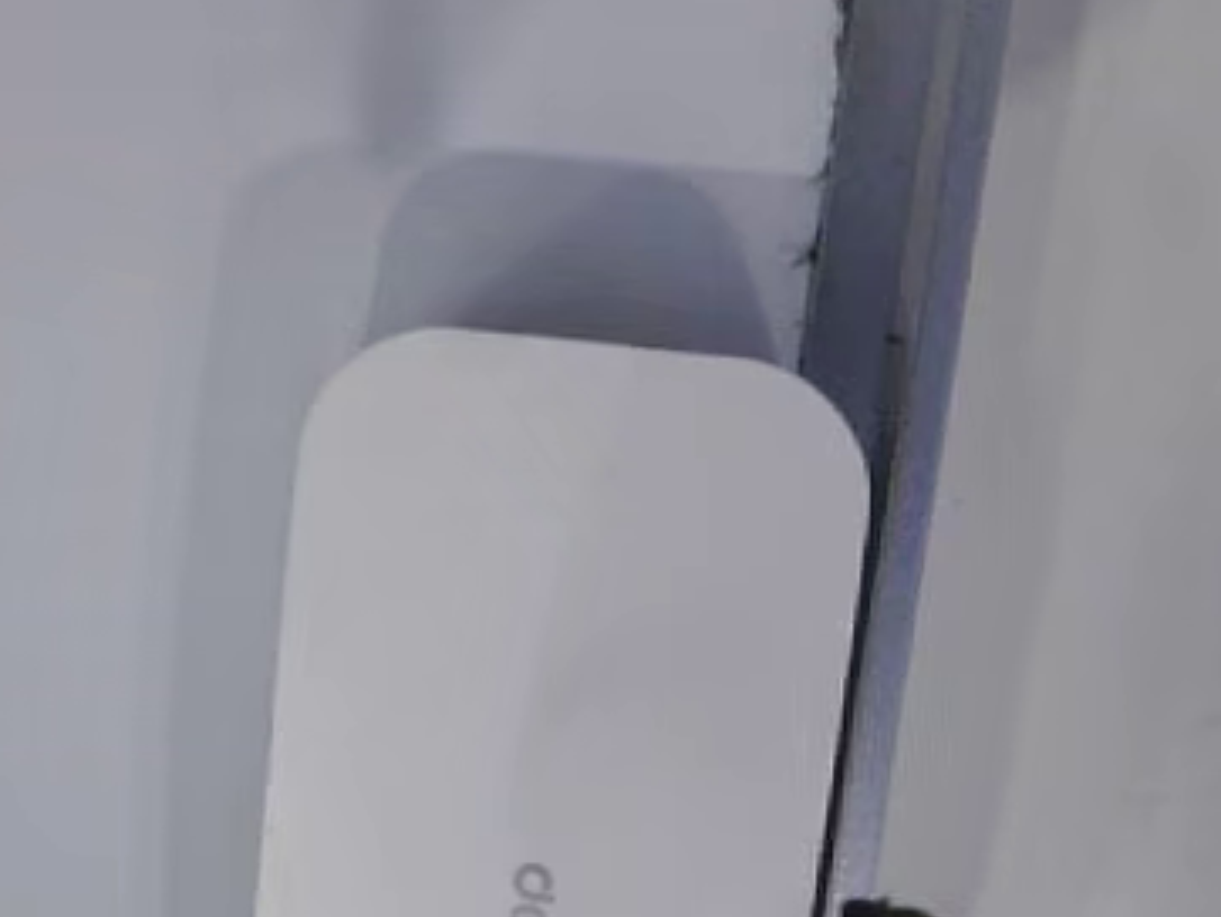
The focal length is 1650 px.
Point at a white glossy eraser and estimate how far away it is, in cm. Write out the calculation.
Position in the image: (568, 605)
Edge pixels: (264, 853), (807, 916)
Span in pixels = √((807 - 264)² + (916 - 853)²) = 547 px
Physical span ≈ 6.4 cm
Distance from the camera = focal length · physical span / span in pixels = 1650 · 6.4 / 547 = 19.3 cm
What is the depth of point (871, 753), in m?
0.218
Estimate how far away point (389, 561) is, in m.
0.188
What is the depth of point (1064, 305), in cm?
20.3
